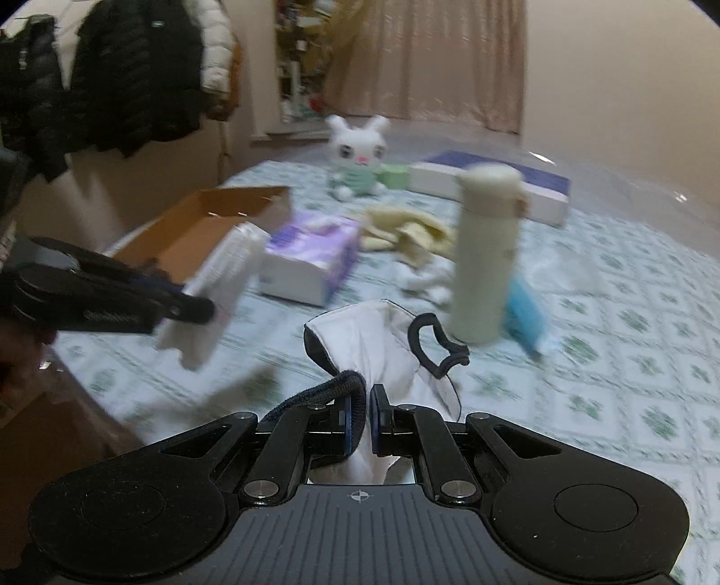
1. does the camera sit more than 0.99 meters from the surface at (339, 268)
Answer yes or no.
No
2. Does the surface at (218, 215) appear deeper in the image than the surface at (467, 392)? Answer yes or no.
Yes
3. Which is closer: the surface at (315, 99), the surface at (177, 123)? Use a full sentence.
Of the two, the surface at (315, 99) and the surface at (177, 123), the one nearest the camera is the surface at (177, 123).
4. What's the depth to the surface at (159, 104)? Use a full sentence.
The surface at (159, 104) appears at a camera distance of 0.823 meters.
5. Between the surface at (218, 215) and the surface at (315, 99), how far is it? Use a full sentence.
distance from the surface at (315, 99) to the surface at (218, 215) is roughly 1.910 meters
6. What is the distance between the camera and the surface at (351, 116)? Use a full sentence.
In this image, the depth of the surface at (351, 116) is roughly 2.113 meters.
